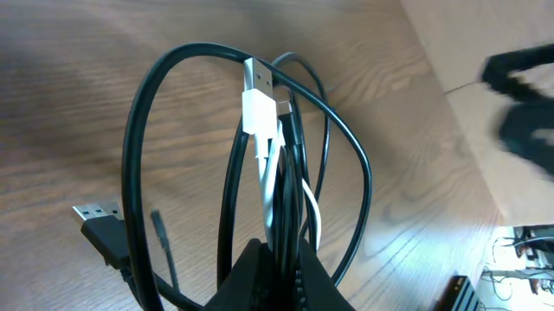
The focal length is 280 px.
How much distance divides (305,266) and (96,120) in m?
0.263

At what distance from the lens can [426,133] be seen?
2.113 ft

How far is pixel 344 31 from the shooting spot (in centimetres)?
55.9

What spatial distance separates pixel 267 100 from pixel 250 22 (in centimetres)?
35.9

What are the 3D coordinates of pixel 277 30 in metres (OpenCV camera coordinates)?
(-0.003, -0.197, 0.442)

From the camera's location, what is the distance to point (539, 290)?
277.9 cm

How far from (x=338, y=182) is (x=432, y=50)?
1.894ft

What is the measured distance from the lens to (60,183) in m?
0.230

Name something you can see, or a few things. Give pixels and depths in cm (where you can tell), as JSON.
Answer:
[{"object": "white USB plug", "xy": [258, 98], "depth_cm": 10.0}, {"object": "black plug", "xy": [98, 219]}]

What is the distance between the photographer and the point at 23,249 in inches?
8.16

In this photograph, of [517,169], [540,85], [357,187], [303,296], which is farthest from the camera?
[517,169]

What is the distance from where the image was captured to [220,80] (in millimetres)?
352

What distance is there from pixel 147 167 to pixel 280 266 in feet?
0.759

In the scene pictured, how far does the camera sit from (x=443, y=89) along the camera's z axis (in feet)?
2.551

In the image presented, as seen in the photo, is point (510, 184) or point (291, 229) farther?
point (510, 184)

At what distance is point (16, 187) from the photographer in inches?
8.43

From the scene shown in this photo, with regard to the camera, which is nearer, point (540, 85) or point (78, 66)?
point (78, 66)

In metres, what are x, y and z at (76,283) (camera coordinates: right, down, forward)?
(-0.159, 0.101, 0.219)
